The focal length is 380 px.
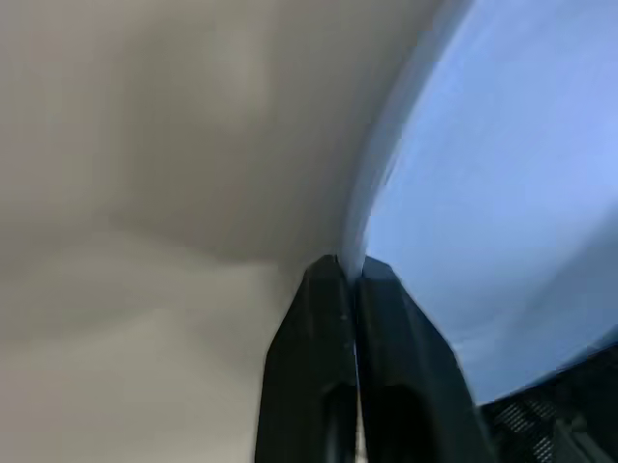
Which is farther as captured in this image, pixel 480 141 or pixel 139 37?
pixel 480 141

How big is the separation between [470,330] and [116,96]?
0.465 ft

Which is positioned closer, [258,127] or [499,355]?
[258,127]

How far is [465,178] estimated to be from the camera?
10.6 centimetres

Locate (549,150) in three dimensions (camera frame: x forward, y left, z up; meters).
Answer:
(0.113, -0.072, 0.025)

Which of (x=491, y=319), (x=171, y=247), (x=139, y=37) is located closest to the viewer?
(x=139, y=37)

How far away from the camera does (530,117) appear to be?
103 millimetres

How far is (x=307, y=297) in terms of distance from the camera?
7.4 cm

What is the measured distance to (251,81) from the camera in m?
0.085

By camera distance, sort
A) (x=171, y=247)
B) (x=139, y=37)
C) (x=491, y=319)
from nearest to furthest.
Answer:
(x=139, y=37) → (x=171, y=247) → (x=491, y=319)

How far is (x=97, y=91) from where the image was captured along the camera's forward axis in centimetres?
7.5

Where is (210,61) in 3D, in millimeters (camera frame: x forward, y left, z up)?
(80, 21, 37)

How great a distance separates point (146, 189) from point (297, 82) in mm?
44

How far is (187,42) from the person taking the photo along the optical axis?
0.077 meters

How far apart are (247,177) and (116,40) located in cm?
4.0

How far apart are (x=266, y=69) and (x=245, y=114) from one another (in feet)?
0.036

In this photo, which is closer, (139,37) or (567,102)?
(139,37)

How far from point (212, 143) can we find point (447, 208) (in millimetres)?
67

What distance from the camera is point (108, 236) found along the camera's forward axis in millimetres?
92

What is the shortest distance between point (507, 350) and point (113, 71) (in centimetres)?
16.9

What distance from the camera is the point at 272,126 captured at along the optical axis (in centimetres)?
9.2

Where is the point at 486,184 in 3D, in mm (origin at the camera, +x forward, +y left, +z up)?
(110, -51, 14)

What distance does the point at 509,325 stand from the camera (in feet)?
0.513
